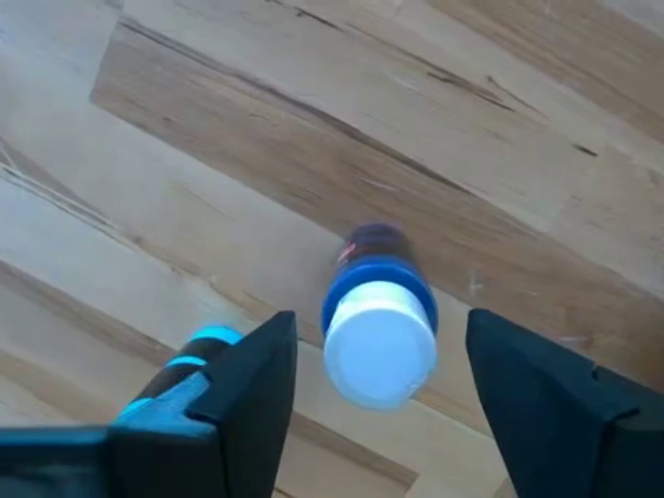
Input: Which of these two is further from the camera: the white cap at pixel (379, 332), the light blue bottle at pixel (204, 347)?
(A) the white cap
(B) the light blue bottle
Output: (B)
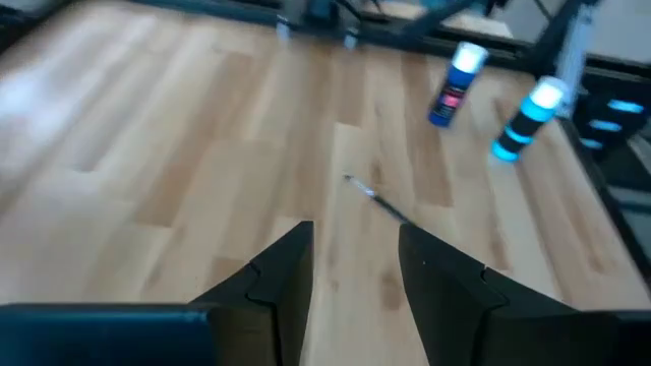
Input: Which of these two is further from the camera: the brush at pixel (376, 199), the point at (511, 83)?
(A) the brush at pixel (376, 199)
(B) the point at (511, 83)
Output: (B)
